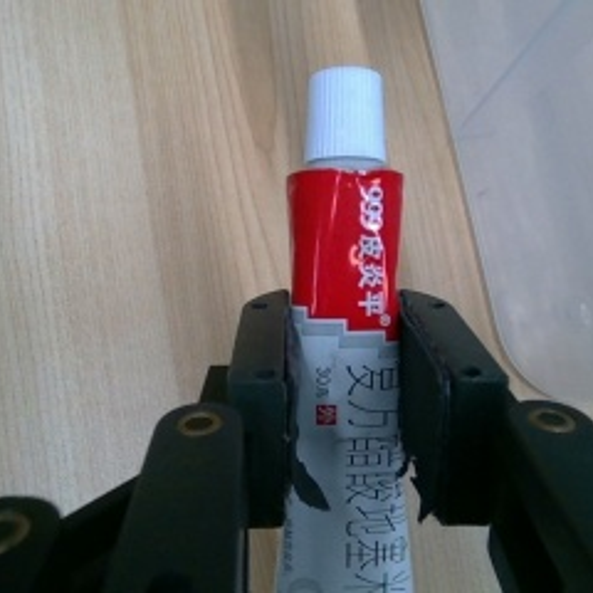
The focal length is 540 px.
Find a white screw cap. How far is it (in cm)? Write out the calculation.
Position in the image: (347, 112)
Edges: (344, 67), (344, 159)
Apparent size = 159 - 67 = 92 px
Real size ≈ 1.5 cm
Depth = focal length · real size / apparent size = 540 · 1.5 / 92 = 8.8 cm
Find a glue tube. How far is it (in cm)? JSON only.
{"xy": [347, 542], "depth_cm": 8.7}
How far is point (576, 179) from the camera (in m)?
0.18
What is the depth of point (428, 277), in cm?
17.1
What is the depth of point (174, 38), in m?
0.17
